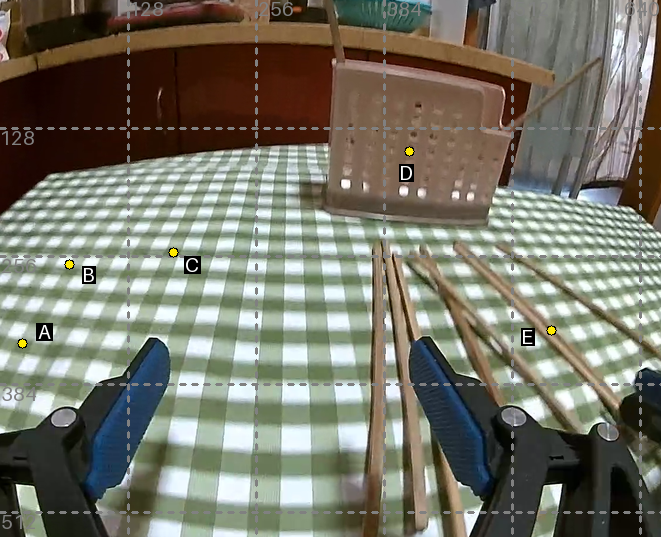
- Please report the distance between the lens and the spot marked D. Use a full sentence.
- Looking through the camera, the spot marked D is about 318 millimeters away.
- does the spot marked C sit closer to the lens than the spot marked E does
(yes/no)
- No.
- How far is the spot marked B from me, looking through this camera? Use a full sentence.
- From where the picture was taken, the spot marked B is about 251 millimeters away.
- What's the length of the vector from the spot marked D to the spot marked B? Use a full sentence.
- The estimated distance from the spot marked B to the spot marked D is 319 millimeters.
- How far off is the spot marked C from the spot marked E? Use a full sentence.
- The actual distance between the spot marked E and the spot marked C is close to 311 millimeters.
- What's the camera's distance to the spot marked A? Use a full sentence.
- Measured from the camera, the spot marked A is 178 millimeters away.
